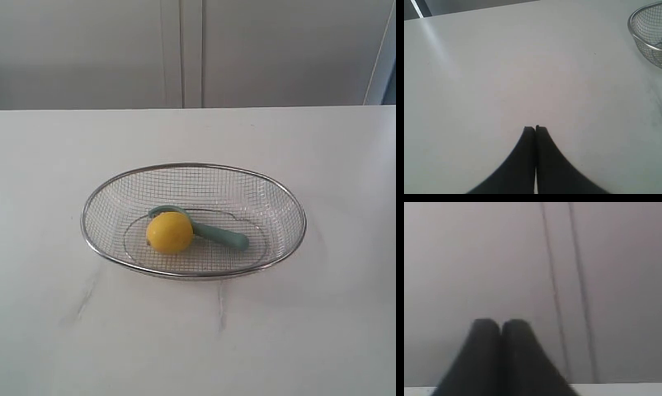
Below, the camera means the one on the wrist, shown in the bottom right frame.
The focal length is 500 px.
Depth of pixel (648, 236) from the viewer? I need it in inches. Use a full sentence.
Pixel (648, 236) sits 41.0 inches from the camera.
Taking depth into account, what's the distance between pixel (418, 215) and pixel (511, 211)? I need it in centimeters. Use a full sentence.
Taking depth into account, pixel (418, 215) and pixel (511, 211) are 22.6 centimeters apart.
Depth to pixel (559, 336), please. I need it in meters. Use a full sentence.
Pixel (559, 336) appears at a camera distance of 1.161 meters.
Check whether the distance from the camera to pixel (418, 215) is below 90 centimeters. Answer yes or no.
no
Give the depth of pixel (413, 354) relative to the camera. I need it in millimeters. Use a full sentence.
From the lens, pixel (413, 354) is about 1263 millimeters away.
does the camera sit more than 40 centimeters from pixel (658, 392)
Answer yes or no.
yes
